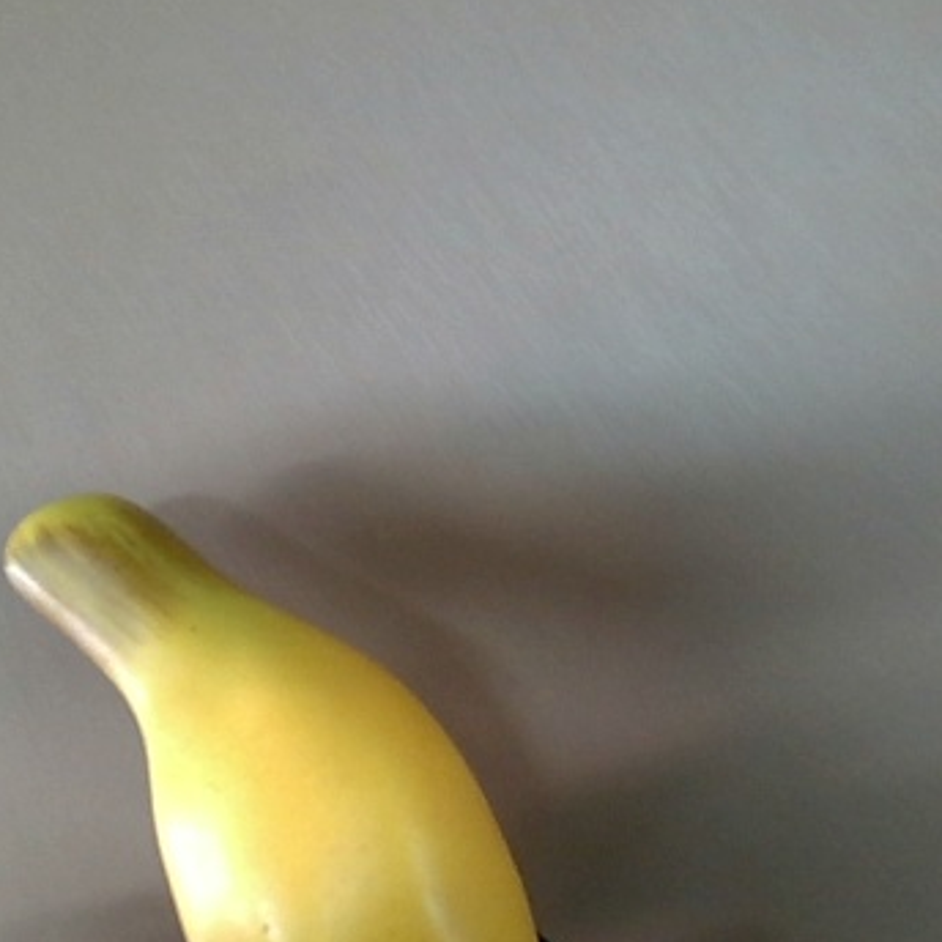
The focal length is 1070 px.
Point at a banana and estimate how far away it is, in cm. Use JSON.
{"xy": [335, 853], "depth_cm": 10.3}
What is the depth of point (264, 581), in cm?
15.1
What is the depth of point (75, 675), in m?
0.16
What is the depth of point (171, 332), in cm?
14.7
